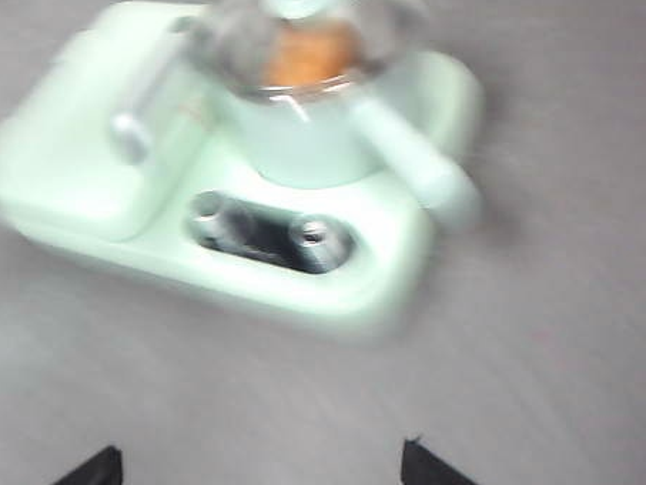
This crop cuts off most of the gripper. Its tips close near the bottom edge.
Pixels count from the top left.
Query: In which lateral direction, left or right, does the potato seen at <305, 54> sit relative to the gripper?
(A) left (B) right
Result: B
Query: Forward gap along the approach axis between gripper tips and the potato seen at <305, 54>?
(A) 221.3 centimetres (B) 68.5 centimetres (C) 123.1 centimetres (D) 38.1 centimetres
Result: D
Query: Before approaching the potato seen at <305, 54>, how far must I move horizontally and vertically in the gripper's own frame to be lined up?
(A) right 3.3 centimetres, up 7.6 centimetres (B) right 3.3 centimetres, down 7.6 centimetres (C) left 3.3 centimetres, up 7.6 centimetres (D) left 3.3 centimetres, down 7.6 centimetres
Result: A
